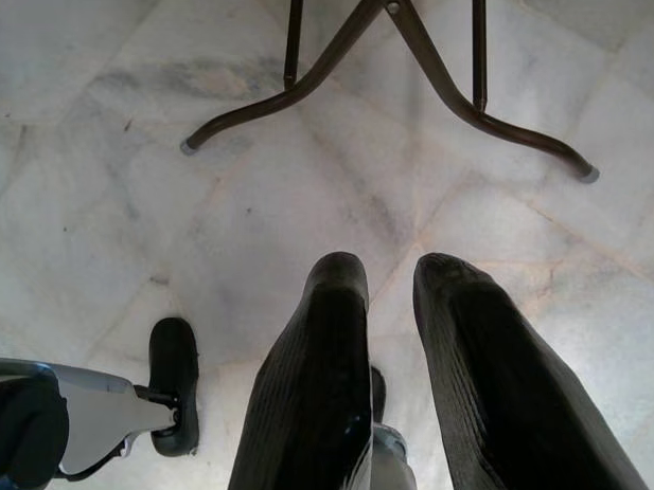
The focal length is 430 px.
How far away from the viewer does the point at <108, 280> sit?
Answer: 69.2 centimeters
what is distance of the point at <100, 257> to the camera
Answer: 69.9 centimeters
does the point at <590, 354> exceed 30 centimeters in distance from the camera
Answer: yes
Tell me if the point at <21, 178> is nearer to the camera than 160 centimeters.
Answer: yes
Can you tell if the point at <222, 96> is more than 100 centimeters away from the camera?
Answer: no
How far off is the point at <429, 155> from whoever took this picture?
Answer: 68.4 centimeters
Tell me the distance from the camera to the point at <260, 120>.
Answer: 71.6 centimeters
